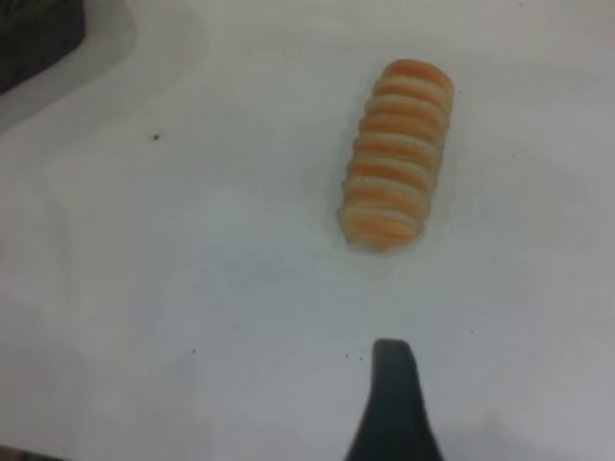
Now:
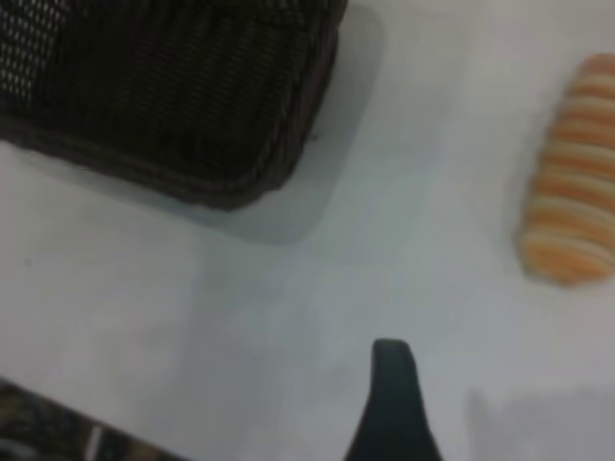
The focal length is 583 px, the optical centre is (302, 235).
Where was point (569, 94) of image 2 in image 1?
[375, 94]
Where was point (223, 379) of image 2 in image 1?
[71, 369]
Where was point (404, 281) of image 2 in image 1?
[246, 260]
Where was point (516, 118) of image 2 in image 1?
[336, 116]
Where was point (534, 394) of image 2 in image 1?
[360, 346]
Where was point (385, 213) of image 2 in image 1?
[227, 200]
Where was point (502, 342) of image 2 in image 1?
[332, 305]
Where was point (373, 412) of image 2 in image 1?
on the gripper
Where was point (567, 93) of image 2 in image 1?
[374, 93]
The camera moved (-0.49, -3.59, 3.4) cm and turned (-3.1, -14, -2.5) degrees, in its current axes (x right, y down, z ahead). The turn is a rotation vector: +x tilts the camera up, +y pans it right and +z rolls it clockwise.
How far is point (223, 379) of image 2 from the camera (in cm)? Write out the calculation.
In image 1: (71, 369)
Lens distortion: small
With the camera's turn undone = (71, 369) rotated by (3.1, 14, 2.5) degrees = (221, 322)
Shift in y = 322 - 379 = -57 px
Pixels from centre = 322 - 235 = 87 px
Depth = (focal length * move down - pixels from centre * move ahead) / shift = (583 * (-3.59) - 87 * 3.4) / (-57) = (-2092.97 - 295.8) / (-57) = -2388.77 / (-57) = 41.9 cm
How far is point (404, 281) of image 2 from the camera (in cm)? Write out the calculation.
In image 1: (246, 260)
Lens distortion: small
With the camera's turn undone = (246, 260) rotated by (3.1, 14, 2.5) degrees = (389, 229)
Shift in y = 229 - 281 = -52 px
Pixels from centre = 229 - 235 = -6 px
Depth = (focal length * move down - pixels from centre * move ahead) / shift = (583 * (-3.59) - (-6) * 3.4) / (-52) = (-2092.97 - (-20.4)) / (-52) = -2072.57 / (-52) = 39.9 cm
